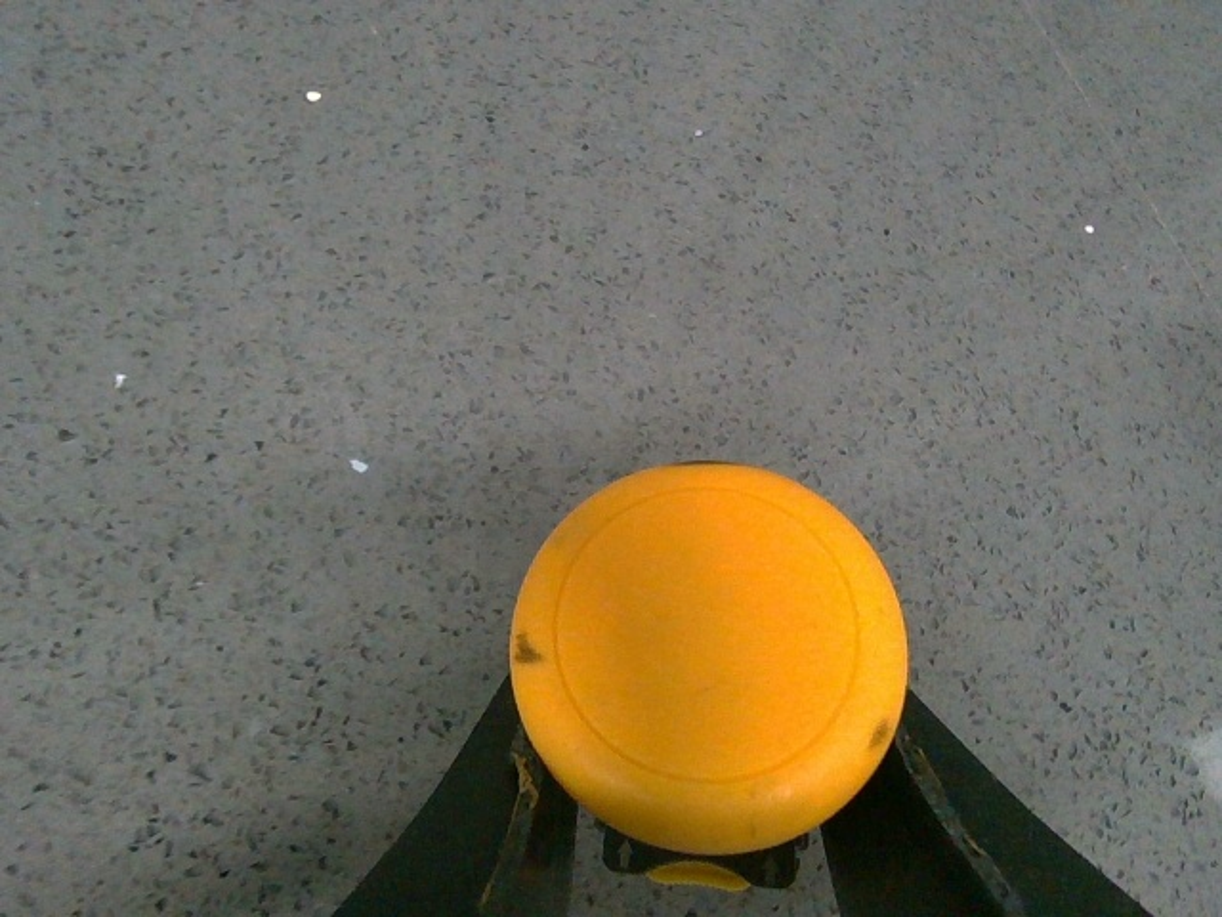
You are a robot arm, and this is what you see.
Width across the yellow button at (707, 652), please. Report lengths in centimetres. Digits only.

3.7

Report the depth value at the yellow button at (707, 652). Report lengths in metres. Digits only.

0.069

